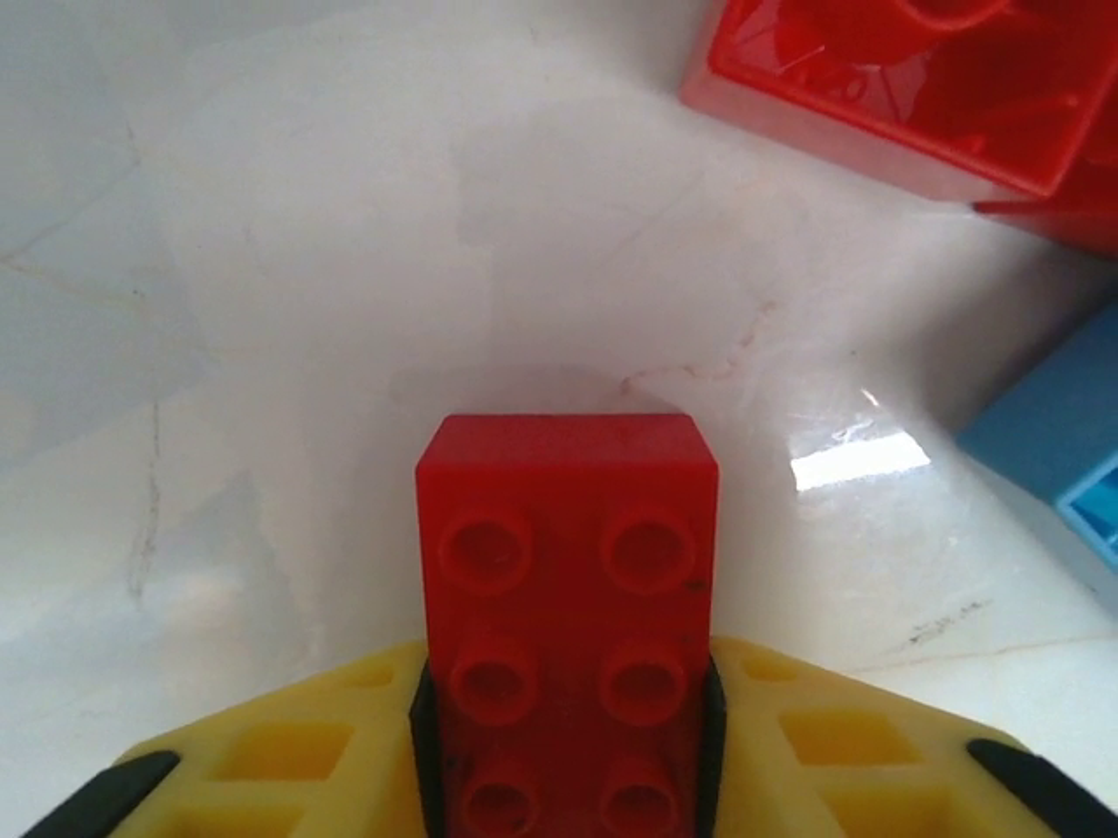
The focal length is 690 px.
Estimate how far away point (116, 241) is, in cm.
8.3
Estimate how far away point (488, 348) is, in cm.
8.6
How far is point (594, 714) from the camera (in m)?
0.078
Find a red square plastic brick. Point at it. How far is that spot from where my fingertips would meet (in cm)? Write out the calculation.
Where the fingertips would meet: at (571, 673), depth ≈ 9.4 cm
Red square plastic brick: at (568, 524), depth ≈ 7.2 cm
Forward = object depth - fingertip depth = 7.2 - 9.4 = -2.2 cm
Right of the fingertips ≈ -0.1 cm
Down from the fingertips ≈ -2.4 cm
Total distance = √(forward² + right² + down²) = √((-2.2)² + (-0.1)² + (-2.4)²) = 3.3 cm
